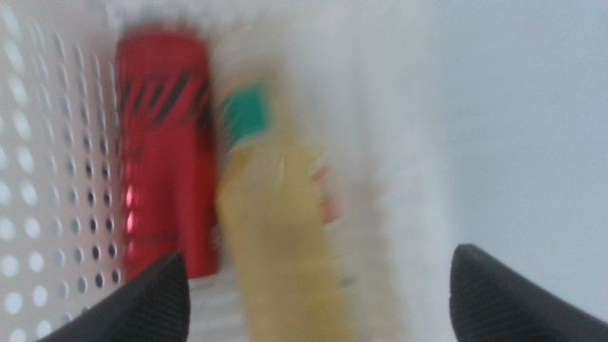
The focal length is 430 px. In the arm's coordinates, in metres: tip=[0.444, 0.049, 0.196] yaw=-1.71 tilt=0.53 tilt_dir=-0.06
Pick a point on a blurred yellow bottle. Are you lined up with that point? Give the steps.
Blurred yellow bottle: at (280, 237)
Spot straight below the gripper: (326, 256)
Offset right in the image ~ -0.024 m
Offset up in the image ~ 0.010 m
Image right, in the arm's axes = (cos(yaw), sin(yaw)) = (cos(-1.71), sin(-1.71)) = (-0.139, -0.990)
Image up, in the arm's axes = (-sin(yaw), cos(yaw)) = (0.990, -0.139)
Move = offset right * image right + offset up * image up = -0.024 * (-0.139, -0.990) + 0.010 * (0.990, -0.139) = (0.013, 0.022) m
New position = tip + move = (0.444, 0.049) + (0.013, 0.022) = (0.457, 0.071) m
Distance to move = sqrt(0.013**2 + 0.022**2) = 0.026 m
Lined up (within 0.02 m)? 0.026 >= 0.02, so no
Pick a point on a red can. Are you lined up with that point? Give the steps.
Red can: at (166, 161)
Spot straight below the gripper: (326, 256)
Offset right in the image ~ -0.091 m
Offset up in the image ~ 0.057 m
Image right, in the arm's axes = (cos(yaw), sin(yaw)) = (cos(-1.71), sin(-1.71)) = (-0.139, -0.990)
Image up, in the arm's axes = (-sin(yaw), cos(yaw)) = (0.990, -0.139)
Move = offset right * image right + offset up * image up = -0.091 * (-0.139, -0.990) + 0.057 * (0.990, -0.139) = (0.069, 0.082) m
New position = tip + move = (0.444, 0.049) + (0.069, 0.082) = (0.513, 0.131) m
Distance to move = sqrt(0.069**2 + 0.082**2) = 0.107 m
Lined up (within 0.02 m)? 0.107 >= 0.02, so no
